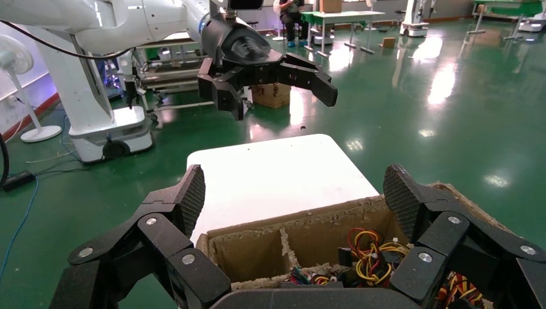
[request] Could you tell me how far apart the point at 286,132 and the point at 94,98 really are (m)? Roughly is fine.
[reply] 1.6 m.
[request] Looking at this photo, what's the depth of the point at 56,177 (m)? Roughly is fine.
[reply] 2.2 m.
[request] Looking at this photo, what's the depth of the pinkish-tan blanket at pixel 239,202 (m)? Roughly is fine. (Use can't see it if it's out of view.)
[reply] can't see it
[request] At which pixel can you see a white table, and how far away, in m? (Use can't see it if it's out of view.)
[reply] 277,170, 1.0 m
